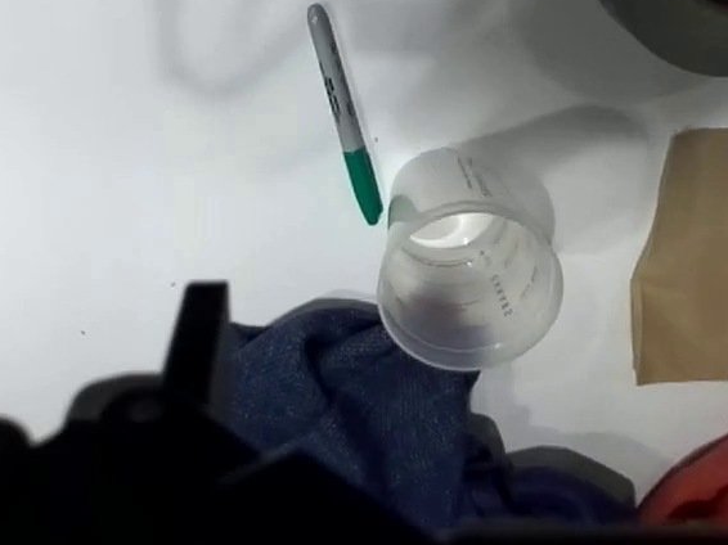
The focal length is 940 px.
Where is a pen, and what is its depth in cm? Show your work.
Location: (340, 90)
Opposite edges: (314, 4), (375, 224)
Apparent span = √((375 − 314)² + (224 − 4)²) = 228 px
True span ≈ 14.0 cm
Distance from the camera = focal length × true span ÷ apparent span = 940 × 14.0 ÷ 228 = 57.7 cm
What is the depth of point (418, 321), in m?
0.513
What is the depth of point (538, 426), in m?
0.654
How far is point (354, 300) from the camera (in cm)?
61.0
